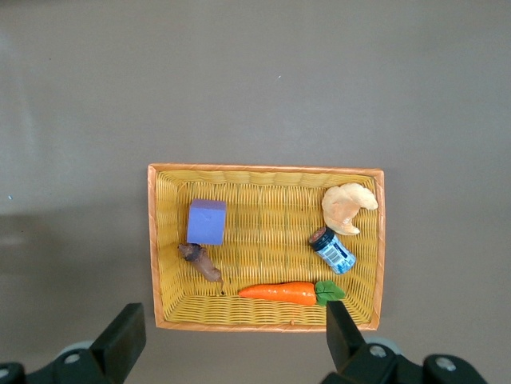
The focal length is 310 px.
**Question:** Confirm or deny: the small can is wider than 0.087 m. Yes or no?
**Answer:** No.

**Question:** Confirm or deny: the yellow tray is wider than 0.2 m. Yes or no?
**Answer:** Yes.

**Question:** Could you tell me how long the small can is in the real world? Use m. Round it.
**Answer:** 0.09 m.

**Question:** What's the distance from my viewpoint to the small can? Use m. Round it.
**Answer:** 0.54 m.

